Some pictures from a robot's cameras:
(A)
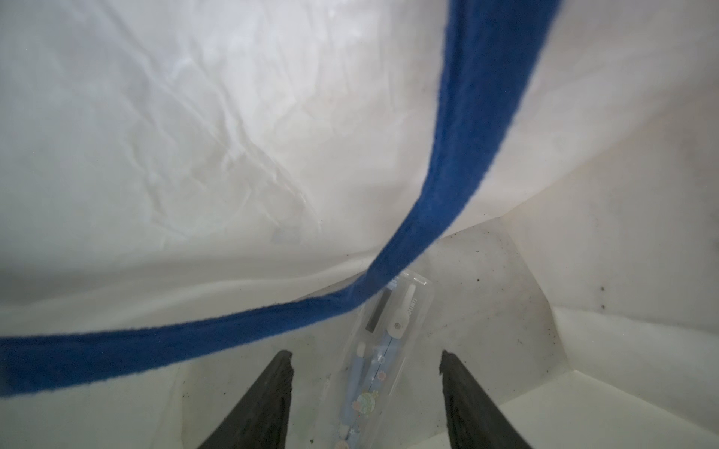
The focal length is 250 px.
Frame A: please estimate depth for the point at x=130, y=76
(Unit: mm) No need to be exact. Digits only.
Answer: 52
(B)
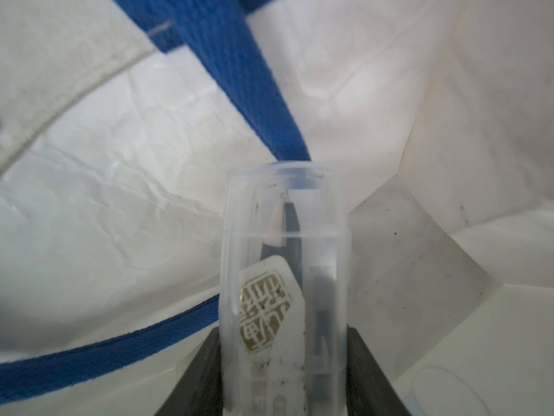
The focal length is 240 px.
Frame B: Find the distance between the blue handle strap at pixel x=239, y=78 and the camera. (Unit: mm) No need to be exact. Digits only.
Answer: 69
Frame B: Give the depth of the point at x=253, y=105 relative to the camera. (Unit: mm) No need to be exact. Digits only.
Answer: 78
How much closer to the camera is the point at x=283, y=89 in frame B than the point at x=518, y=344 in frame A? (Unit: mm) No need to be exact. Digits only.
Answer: 109
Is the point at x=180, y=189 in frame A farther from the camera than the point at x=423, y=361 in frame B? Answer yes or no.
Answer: No
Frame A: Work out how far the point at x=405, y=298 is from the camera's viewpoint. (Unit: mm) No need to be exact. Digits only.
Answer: 193
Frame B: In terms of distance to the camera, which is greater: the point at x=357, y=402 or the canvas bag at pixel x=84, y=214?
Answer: canvas bag at pixel x=84, y=214
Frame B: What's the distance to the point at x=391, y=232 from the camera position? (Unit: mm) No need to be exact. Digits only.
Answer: 220
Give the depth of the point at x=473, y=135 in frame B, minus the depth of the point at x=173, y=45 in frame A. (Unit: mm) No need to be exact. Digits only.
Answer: 32
